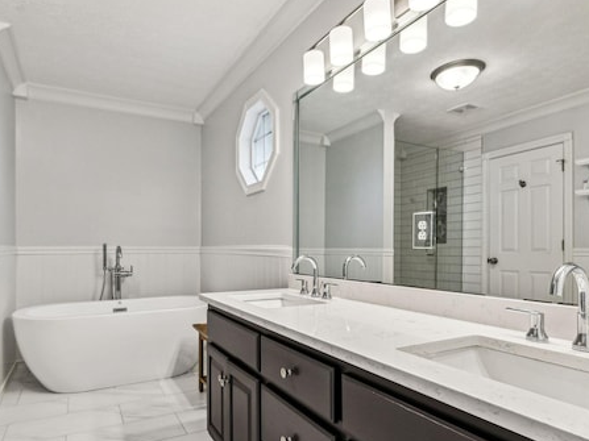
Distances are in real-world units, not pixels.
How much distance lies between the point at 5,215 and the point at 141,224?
4.18 ft

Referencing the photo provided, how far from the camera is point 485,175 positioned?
1374 mm

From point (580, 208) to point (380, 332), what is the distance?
0.63 m

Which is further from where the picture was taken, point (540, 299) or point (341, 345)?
point (540, 299)

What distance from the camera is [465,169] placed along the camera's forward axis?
1438mm

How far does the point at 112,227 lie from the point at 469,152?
3.44 meters

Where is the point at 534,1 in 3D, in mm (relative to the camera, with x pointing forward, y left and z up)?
(1268, -700, 640)

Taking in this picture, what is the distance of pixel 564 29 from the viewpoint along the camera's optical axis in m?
1.19

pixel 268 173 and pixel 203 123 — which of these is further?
pixel 203 123

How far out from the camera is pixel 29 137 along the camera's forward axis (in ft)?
11.4

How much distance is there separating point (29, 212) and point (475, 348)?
3725 millimetres

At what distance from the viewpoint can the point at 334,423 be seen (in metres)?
1.05

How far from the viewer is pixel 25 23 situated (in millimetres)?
2548

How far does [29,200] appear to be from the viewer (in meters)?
3.46

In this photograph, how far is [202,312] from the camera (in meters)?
3.15

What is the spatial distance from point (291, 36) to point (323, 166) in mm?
924

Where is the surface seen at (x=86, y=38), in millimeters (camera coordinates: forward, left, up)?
(2763, 1453, 1261)

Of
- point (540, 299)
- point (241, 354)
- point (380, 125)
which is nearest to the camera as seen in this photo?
point (540, 299)

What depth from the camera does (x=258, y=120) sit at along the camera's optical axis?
3.23 metres

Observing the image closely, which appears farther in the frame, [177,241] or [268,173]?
[177,241]

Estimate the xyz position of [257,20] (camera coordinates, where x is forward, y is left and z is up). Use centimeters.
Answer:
(262, 24, 127)

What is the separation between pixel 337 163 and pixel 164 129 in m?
2.58

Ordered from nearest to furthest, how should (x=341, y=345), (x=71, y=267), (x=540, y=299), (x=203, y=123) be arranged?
(x=341, y=345)
(x=540, y=299)
(x=71, y=267)
(x=203, y=123)
